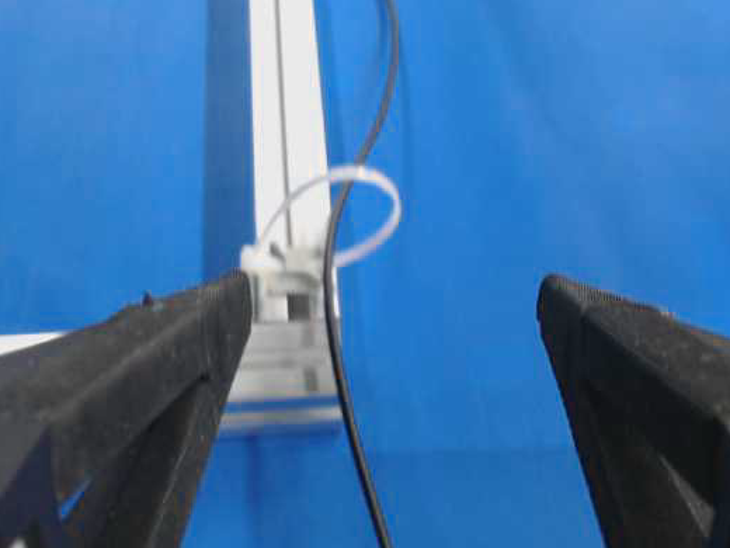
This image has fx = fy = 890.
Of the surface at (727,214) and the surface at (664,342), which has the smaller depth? The surface at (664,342) sits closer.
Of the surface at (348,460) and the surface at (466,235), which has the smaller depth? The surface at (348,460) sits closer.
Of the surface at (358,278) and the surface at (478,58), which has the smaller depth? The surface at (358,278) sits closer.
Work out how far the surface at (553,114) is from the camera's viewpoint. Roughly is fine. It's 43 centimeters away.
